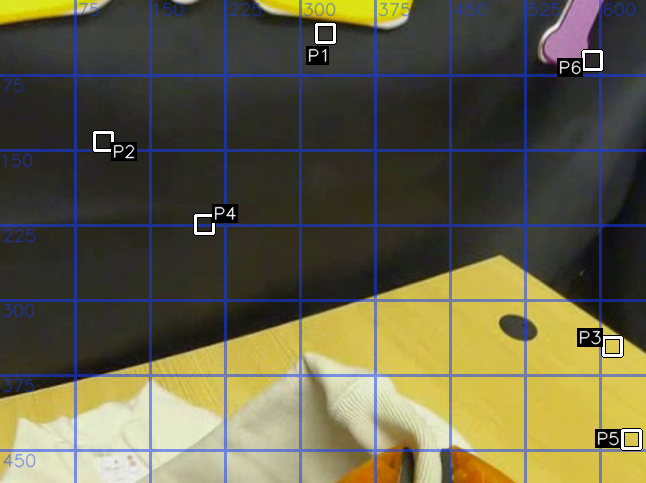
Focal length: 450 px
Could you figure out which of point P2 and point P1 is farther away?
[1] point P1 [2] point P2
[1] point P1
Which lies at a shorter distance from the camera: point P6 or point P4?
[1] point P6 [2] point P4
[2] point P4
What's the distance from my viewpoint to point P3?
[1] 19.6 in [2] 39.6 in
[1] 19.6 in
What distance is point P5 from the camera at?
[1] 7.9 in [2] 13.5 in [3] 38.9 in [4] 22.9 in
[2] 13.5 in
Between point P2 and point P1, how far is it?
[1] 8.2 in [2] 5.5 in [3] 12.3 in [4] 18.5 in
[1] 8.2 in
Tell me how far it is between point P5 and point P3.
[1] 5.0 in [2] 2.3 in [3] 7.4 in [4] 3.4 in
[3] 7.4 in
